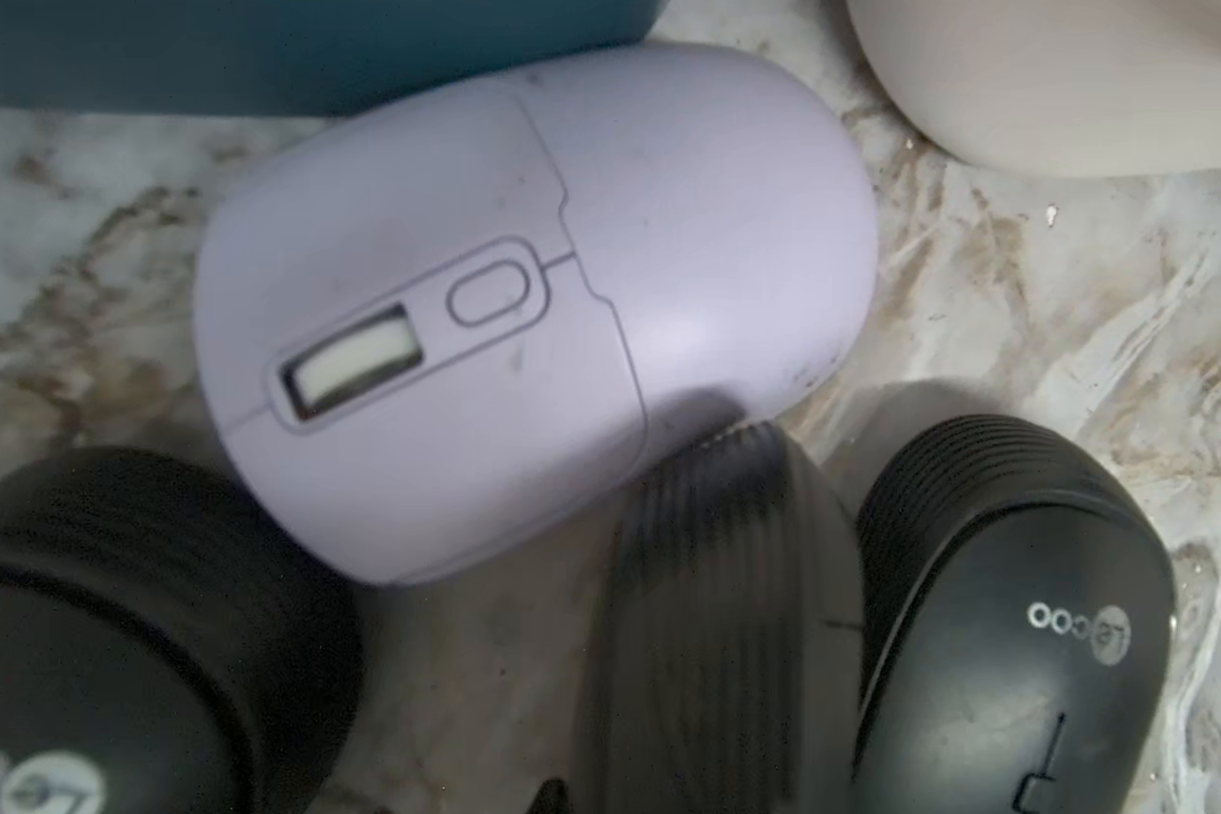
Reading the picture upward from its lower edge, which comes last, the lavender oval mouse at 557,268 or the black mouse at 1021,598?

the lavender oval mouse

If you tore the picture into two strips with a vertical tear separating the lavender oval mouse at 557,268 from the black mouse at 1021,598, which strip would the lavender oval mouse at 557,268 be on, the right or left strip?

left

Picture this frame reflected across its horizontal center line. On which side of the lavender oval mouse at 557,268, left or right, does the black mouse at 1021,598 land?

right

